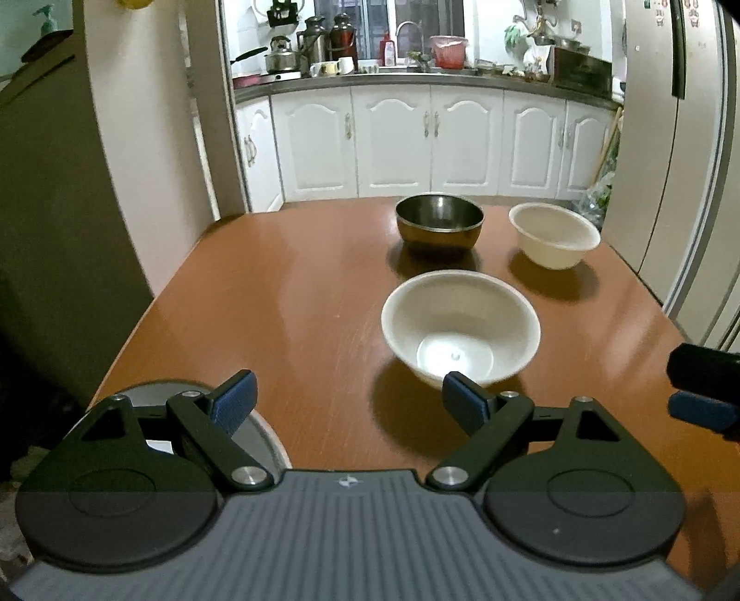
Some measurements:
Operator: With a single light equally far from each, which of the steel bowl near <428, 232> or the steel pot near <283, 59> would shade a bigger patch of the surface behind it?
Robot: the steel pot
Operator: Held up at the same distance, which would hide a larger area of the wall behind it, the steel pot near <283, 59> or the steel bowl near <428, 232>?
Robot: the steel pot
